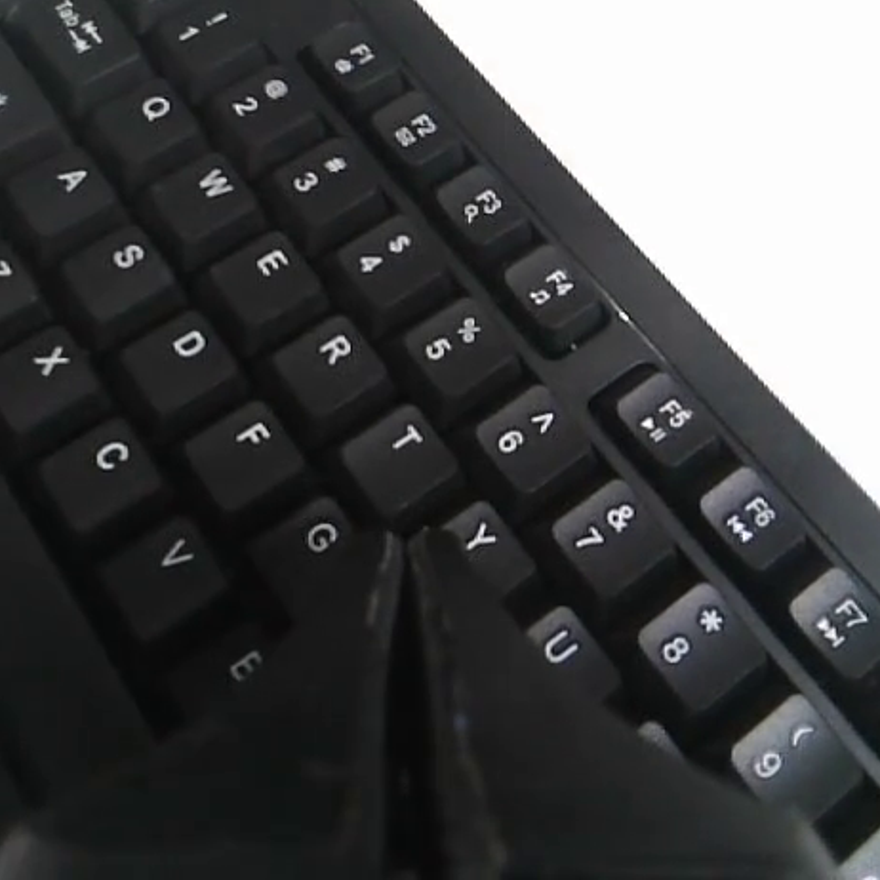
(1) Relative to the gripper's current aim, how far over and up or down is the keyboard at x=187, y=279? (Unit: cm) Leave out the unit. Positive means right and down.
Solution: [-3.5, -3.6]
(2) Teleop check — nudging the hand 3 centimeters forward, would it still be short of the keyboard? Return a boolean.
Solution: True
